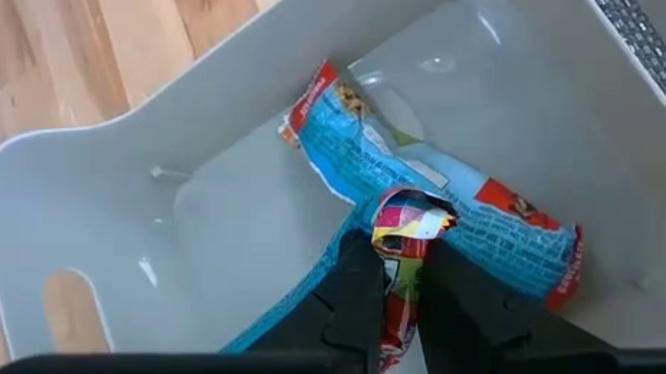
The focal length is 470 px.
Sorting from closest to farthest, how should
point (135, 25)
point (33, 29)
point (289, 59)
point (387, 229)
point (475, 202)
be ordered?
1. point (387, 229)
2. point (475, 202)
3. point (289, 59)
4. point (135, 25)
5. point (33, 29)

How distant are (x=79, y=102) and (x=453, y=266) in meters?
0.25

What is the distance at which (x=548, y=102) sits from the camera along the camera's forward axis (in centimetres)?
16.3

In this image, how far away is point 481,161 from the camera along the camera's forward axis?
170 mm

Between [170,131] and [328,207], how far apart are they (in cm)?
6.9

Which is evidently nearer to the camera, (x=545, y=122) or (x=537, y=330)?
(x=537, y=330)

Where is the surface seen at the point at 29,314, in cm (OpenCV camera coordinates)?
(-9.6, 4.0, 15.5)

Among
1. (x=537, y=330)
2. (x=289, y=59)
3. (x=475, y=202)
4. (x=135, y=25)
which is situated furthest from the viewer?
(x=135, y=25)

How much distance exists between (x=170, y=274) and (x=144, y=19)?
0.14 metres

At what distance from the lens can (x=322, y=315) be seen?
0.07 meters

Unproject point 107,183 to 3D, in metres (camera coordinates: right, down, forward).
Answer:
(-0.087, -0.001, 0.187)

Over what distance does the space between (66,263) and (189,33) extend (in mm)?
126

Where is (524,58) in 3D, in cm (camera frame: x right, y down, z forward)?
(7.0, -4.7, 16.6)

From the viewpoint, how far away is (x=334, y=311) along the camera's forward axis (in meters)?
0.07

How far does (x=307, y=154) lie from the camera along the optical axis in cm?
18.2

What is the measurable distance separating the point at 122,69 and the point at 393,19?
156 mm

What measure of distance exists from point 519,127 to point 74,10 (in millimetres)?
256

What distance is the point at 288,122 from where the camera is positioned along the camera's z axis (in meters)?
0.20

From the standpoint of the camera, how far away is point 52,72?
0.910 feet

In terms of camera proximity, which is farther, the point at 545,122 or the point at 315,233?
the point at 315,233

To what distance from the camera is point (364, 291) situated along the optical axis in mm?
75

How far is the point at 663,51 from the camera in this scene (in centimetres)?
15.2
